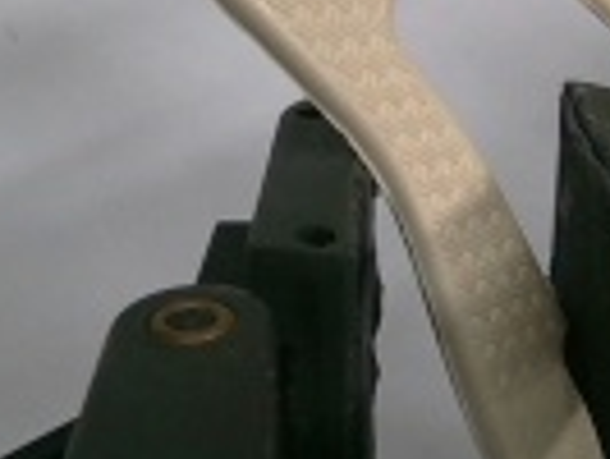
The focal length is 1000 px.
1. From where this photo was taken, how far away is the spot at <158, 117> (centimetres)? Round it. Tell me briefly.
The distance from the camera to the spot at <158, 117> is 16 cm.
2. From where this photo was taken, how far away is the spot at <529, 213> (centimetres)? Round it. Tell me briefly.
The camera sees the spot at <529, 213> at a depth of 19 cm.
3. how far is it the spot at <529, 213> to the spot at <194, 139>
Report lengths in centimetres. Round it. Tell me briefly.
The distance from the spot at <529, 213> to the spot at <194, 139> is 7 cm.
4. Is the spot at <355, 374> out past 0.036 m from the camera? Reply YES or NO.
YES
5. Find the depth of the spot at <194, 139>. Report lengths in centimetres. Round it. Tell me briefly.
Along the camera's viewing axis, the spot at <194, 139> is 16 cm out.
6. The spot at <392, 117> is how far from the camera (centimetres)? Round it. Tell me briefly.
The spot at <392, 117> appears at a camera distance of 9 cm.
